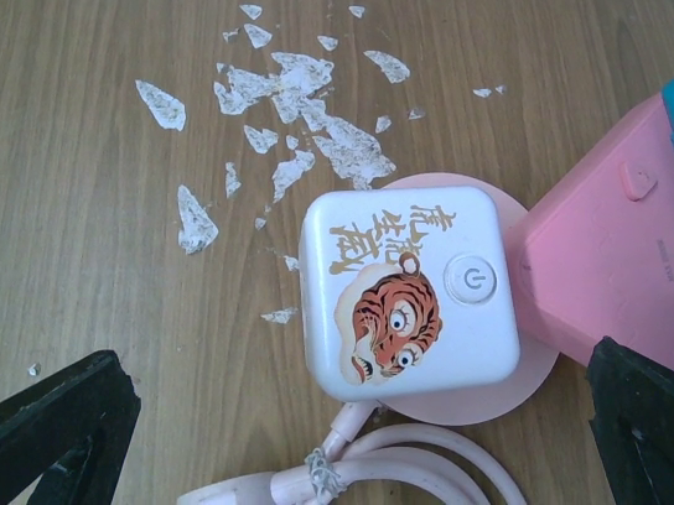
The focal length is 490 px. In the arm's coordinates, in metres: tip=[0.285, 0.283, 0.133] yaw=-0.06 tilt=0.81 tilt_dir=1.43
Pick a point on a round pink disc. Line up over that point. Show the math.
Round pink disc: at (476, 405)
Spot straight below the gripper: (352, 377)
Offset right in the picture ≈ 0.052 m
Offset up in the picture ≈ -0.010 m
Picture right, in the arm's axes = (cos(yaw), sin(yaw)) = (cos(-0.06), sin(-0.06)) = (0.998, -0.060)
Picture up, in the arm's axes = (-sin(yaw), cos(yaw)) = (0.060, 0.998)
Move = offset right · picture right + offset up · picture up = 0.052 · (0.998, -0.060) + (-0.010) · (0.060, 0.998) = (0.051, -0.013) m
Goal = tip + move = (0.285, 0.283) + (0.051, -0.013) = (0.336, 0.270) m
Length of the move = √(0.051² + (-0.013)²) = 0.053 m
Lined up before moving (within 0.02 m)? 0.053 ≥ 0.02, so no
